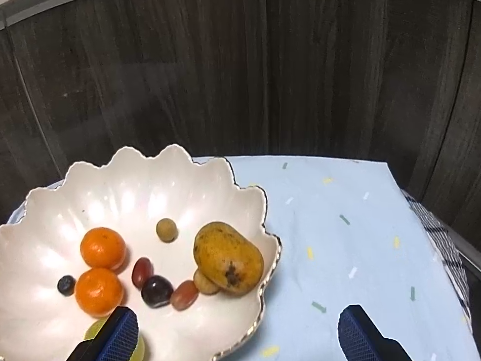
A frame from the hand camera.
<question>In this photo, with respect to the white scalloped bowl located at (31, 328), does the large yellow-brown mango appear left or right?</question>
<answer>Right.</answer>
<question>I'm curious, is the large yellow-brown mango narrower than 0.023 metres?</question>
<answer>No.</answer>
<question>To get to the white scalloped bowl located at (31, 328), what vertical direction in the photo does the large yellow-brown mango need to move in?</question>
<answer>Down.</answer>
